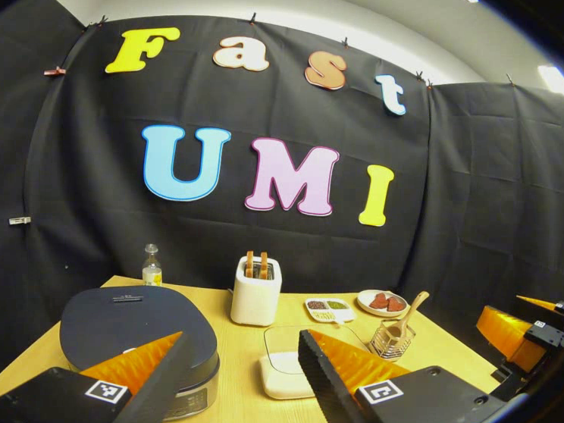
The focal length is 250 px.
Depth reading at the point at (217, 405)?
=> The depth is 27.9 centimetres.
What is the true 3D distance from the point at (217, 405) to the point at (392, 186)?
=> It comes to 106.1 centimetres.
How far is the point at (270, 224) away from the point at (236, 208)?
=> That's roughly 14.2 centimetres.
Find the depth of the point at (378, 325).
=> Approximately 66.2 centimetres.
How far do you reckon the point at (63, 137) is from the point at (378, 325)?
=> Roughly 142.4 centimetres in a straight line.
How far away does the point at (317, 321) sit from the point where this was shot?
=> Close to 66.8 centimetres.
